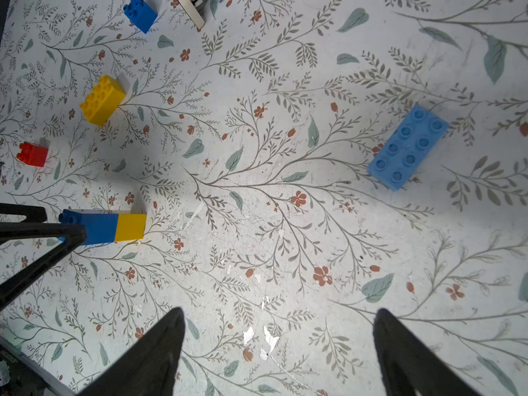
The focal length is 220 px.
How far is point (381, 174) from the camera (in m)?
0.20
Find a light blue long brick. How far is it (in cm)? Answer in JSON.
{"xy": [407, 148], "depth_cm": 19.0}
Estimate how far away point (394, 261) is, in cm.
20.3
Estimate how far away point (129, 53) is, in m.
0.34
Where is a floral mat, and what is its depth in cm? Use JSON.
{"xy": [115, 274], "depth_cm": 30.8}
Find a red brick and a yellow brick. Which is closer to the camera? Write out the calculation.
Red brick: at (32, 154), depth ~ 36.4 cm
Yellow brick: at (102, 100), depth ~ 31.8 cm
Comparison: 31.8 < 36.4
Closer to the camera: yellow brick
